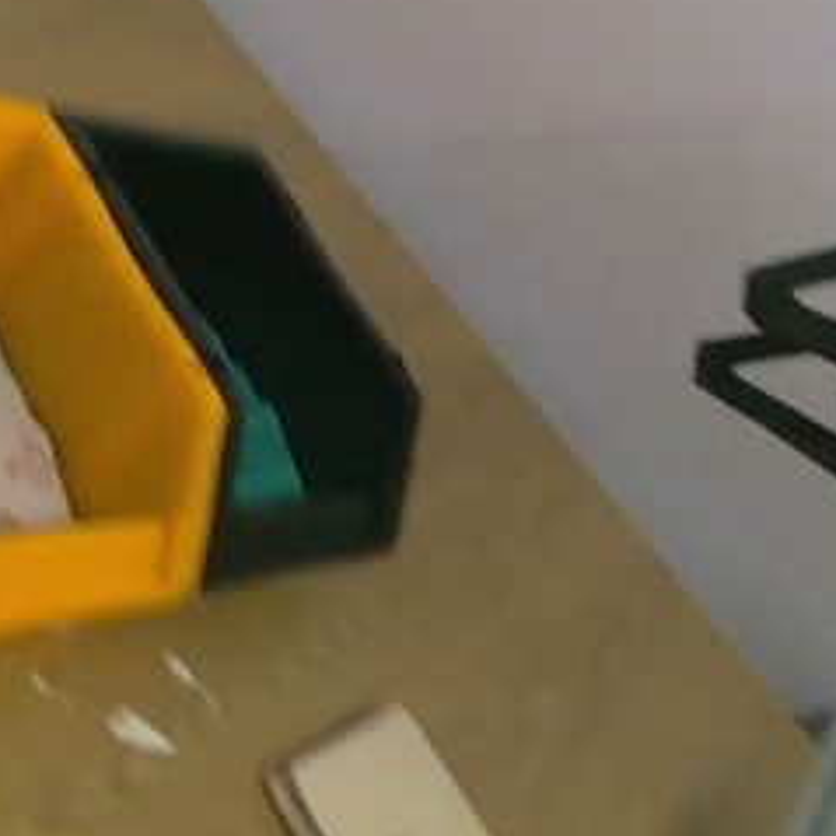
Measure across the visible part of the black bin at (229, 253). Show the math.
Physical size: about 17.7 cm
Edges: (206, 143), (332, 557)
Apparent size = sqrt((332 - 206)^2 + (557 - 143)^2) = 433 px
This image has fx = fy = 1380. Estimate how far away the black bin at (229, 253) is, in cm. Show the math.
Distance = focal length * physical size / apparent size = 1380 * 17.7 / 433 = 56.4 cm
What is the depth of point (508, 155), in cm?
85.8
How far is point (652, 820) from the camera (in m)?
0.60
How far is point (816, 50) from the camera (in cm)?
76.9
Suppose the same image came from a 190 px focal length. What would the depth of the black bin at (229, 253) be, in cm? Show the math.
Distance = focal length * physical size / apparent size = 190 * 17.7 / 433 = 7.8 cm
